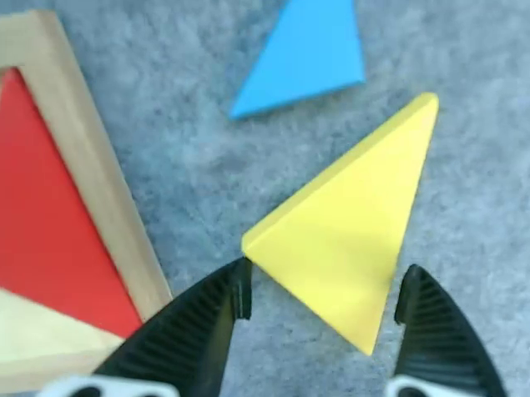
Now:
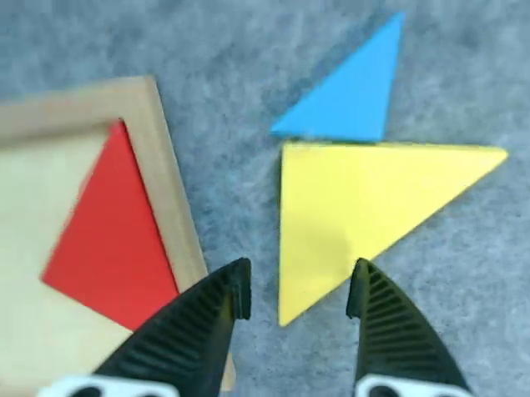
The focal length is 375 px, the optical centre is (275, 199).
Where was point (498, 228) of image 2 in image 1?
[479, 188]
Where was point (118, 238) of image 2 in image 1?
[37, 218]
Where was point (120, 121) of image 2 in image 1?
[14, 70]
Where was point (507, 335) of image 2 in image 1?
[484, 300]
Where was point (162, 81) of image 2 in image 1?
[68, 18]
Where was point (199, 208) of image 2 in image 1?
[136, 178]
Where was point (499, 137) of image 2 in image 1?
[487, 83]
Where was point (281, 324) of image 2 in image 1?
hidden
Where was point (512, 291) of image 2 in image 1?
[492, 255]
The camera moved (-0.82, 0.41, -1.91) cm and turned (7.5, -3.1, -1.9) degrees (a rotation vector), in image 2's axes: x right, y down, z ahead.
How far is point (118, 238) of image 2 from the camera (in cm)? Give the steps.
Match in image 1: (37, 218)
Lens distortion: small
Corrected for the turn = (37, 218) rotated by (-7.5, 3.1, 1.9) degrees = (60, 259)
Shift in x = 60 - 118 = -58 px
Pixels from centre = 60 - 275 = -215 px
Depth = (focal length * move right - pixels from centre * move ahead) / shift = (375 * (-0.82) - (-215) * (-1.91)) / (-58) = (-307.5 - 410.65) / (-58) = -718.15 / (-58) = 12.4 cm
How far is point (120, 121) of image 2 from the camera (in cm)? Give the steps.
Match in image 1: (14, 70)
Lens distortion: small
Corrected for the turn = (14, 70) rotated by (-7.5, 3.1, 1.9) degrees = (55, 119)
Shift in x = 55 - 120 = -65 px
Pixels from centre = 55 - 275 = -220 px
Depth = (focal length * move right - pixels from centre * move ahead) / shift = (375 * (-0.82) - (-220) * (-1.91)) / (-65) = (-307.5 - 420.2) / (-65) = -727.7 / (-65) = 11.2 cm
